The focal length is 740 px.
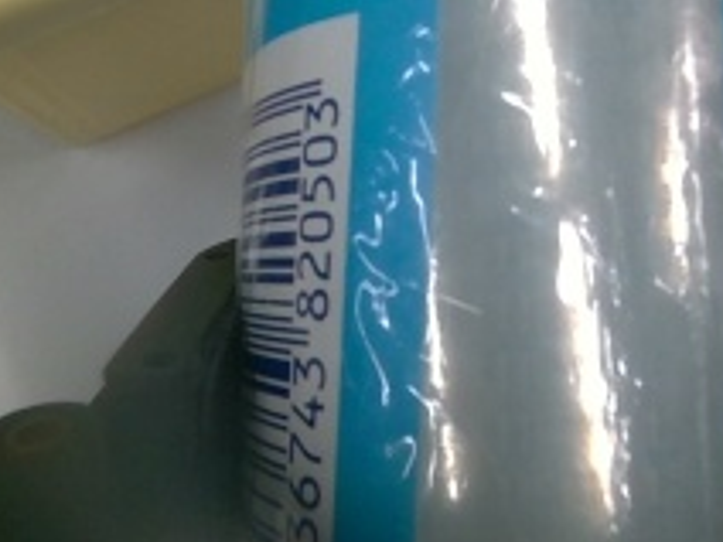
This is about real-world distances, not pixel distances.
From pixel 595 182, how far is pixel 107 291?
0.933ft

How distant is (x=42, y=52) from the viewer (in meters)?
0.231

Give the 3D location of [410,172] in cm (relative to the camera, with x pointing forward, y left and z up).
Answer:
(6.9, -0.5, 0.9)

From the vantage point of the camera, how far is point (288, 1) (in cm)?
7.9

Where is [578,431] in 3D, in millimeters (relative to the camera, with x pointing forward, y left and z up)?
(65, -19, -14)

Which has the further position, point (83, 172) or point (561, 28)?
point (83, 172)

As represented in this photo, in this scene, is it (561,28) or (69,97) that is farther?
(69,97)

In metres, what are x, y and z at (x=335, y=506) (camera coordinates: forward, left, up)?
(0.070, 0.002, -0.022)

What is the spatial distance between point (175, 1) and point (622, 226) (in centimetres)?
20.5

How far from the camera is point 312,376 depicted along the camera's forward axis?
0.238ft

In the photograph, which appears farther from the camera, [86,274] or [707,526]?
[86,274]

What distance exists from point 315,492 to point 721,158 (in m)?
0.050

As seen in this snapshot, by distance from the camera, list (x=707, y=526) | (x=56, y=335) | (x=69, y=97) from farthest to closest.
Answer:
1. (x=56, y=335)
2. (x=69, y=97)
3. (x=707, y=526)

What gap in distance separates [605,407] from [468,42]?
3.6 cm

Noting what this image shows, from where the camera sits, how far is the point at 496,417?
6.5cm

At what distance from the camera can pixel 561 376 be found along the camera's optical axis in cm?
6.5

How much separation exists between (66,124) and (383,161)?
253mm

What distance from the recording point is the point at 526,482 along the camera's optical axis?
0.065 metres

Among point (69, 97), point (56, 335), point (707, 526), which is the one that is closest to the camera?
point (707, 526)

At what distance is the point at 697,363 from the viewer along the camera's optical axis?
6.7 cm

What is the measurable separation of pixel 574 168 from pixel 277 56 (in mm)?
34

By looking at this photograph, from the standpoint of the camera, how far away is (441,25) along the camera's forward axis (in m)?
0.069

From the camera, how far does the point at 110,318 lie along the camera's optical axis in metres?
0.319
